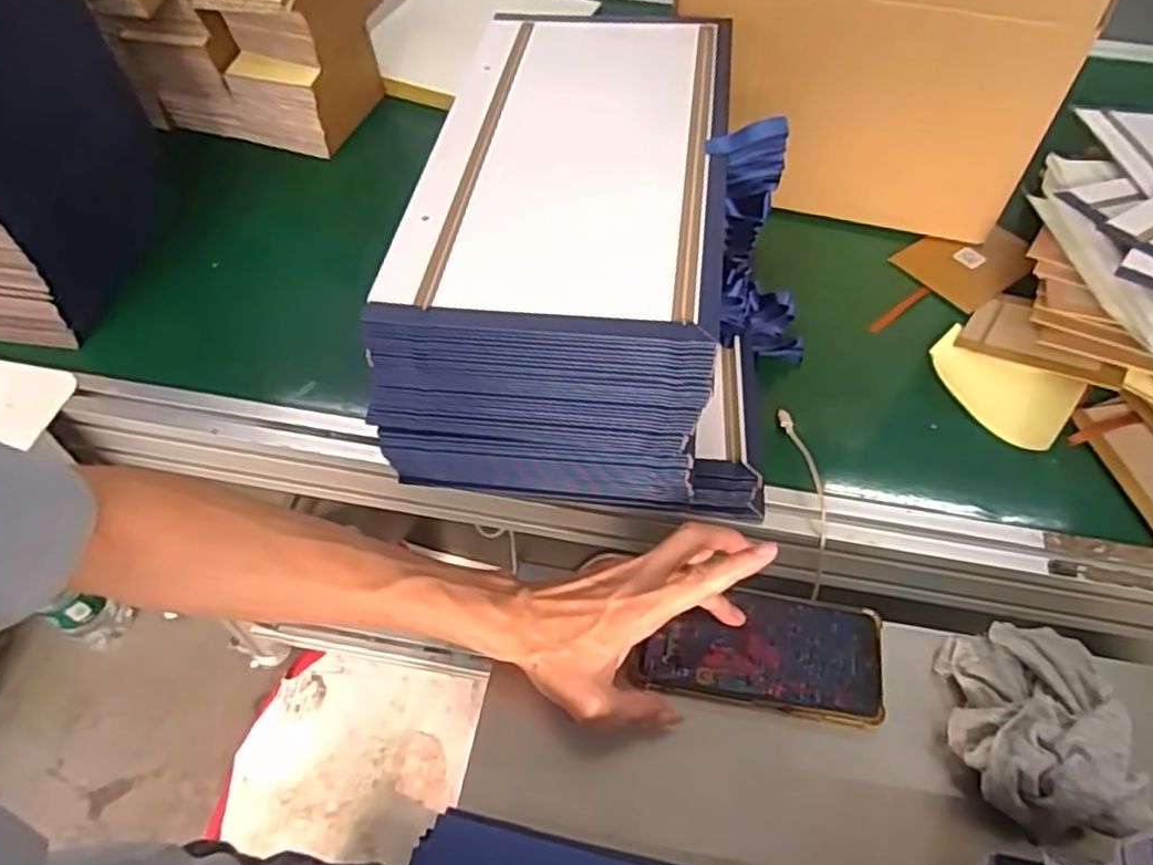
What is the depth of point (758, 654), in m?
0.519
